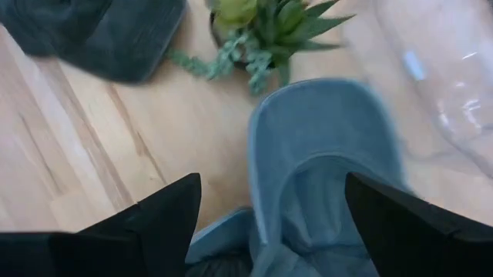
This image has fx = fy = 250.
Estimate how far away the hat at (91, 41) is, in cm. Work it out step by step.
True size ~ 18.5 cm
Edges: (16, 41), (169, 41)
Size in pixels = 169 - 16 = 153 px
Distance from the camera = focal length * true size / size in pixels = 250 * 18.5 / 153 = 30.2 cm
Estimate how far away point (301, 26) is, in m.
0.235
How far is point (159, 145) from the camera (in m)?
0.314
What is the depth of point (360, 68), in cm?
32.4
